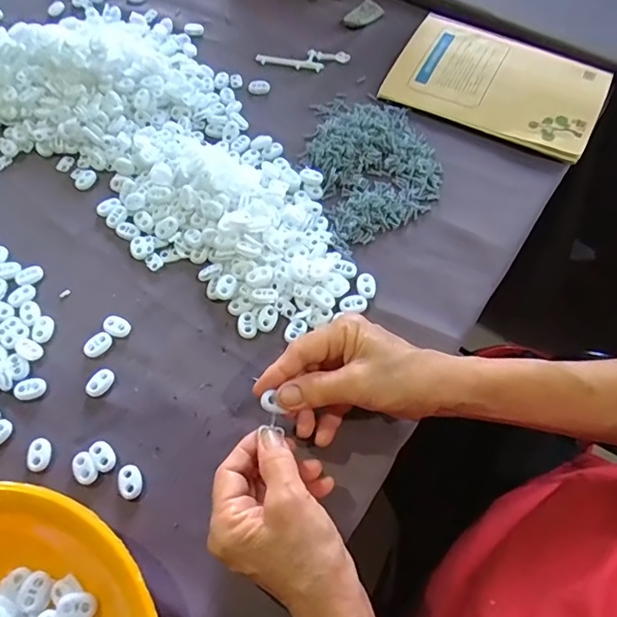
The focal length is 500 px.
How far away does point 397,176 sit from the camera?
0.483 m

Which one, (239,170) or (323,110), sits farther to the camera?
(323,110)

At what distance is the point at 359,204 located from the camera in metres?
0.456

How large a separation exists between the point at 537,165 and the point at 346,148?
187 mm

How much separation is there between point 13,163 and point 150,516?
38.0cm

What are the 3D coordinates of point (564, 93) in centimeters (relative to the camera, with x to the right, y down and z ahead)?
(25.8, -21.7, 50.8)

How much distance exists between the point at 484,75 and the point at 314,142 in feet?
0.648

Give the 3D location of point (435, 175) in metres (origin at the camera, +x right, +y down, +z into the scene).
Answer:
(0.121, -0.126, 0.480)

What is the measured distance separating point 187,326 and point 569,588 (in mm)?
308

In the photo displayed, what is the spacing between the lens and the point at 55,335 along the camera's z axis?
40.8 cm

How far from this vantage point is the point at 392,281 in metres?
0.430

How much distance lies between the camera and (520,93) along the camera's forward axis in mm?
511

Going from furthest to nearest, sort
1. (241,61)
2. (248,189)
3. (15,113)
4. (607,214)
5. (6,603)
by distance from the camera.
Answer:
1. (607,214)
2. (241,61)
3. (15,113)
4. (248,189)
5. (6,603)

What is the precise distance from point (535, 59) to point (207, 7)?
1.293 feet

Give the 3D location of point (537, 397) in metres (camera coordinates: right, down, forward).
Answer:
(0.145, 0.056, 0.318)

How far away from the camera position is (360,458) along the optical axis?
355 mm

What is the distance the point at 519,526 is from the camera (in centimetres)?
32.9

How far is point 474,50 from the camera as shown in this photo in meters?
0.543

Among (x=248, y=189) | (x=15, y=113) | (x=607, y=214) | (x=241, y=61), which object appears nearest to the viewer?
(x=248, y=189)

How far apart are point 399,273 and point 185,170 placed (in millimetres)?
215

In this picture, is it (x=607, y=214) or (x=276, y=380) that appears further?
(x=607, y=214)

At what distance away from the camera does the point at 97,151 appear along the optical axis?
1.625 ft

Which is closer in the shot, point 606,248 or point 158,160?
point 158,160
